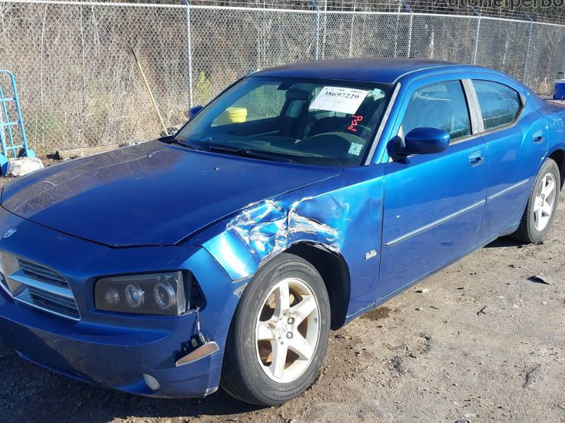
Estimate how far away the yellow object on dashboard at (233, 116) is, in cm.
431.6
